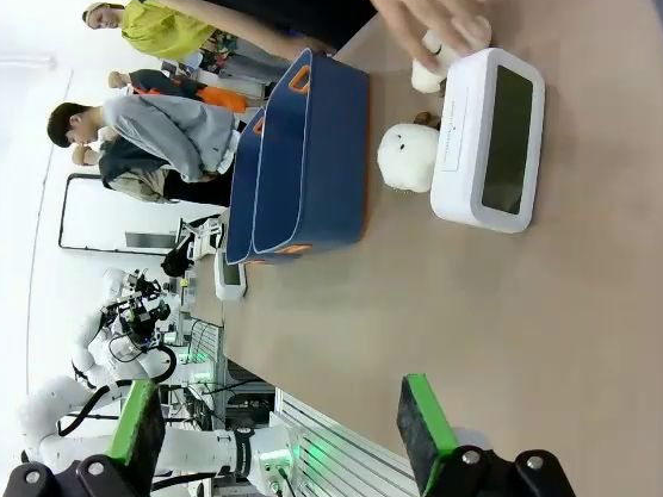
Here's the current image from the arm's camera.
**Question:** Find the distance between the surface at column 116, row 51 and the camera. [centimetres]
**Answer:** 450.2

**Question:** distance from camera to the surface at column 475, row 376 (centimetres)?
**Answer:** 35.6

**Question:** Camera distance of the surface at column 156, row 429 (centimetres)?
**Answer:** 12.5

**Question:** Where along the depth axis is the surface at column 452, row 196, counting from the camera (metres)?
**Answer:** 0.306

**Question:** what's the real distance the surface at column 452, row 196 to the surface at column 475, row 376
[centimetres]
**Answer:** 16.3

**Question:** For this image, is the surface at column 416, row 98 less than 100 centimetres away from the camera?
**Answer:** Yes

